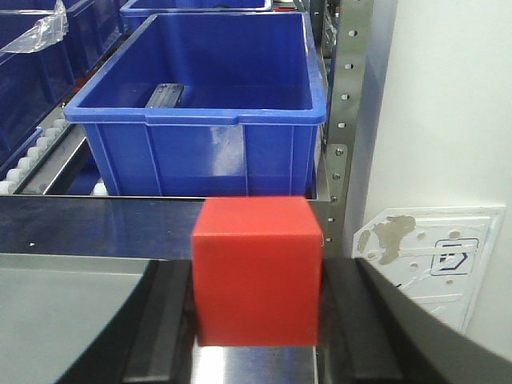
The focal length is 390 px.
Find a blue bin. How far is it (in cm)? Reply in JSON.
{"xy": [238, 135], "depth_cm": 54.3}
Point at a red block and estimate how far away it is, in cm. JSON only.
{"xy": [257, 246], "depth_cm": 9.6}
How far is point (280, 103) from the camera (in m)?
0.88
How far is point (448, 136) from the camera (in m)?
0.77
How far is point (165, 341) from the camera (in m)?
0.08
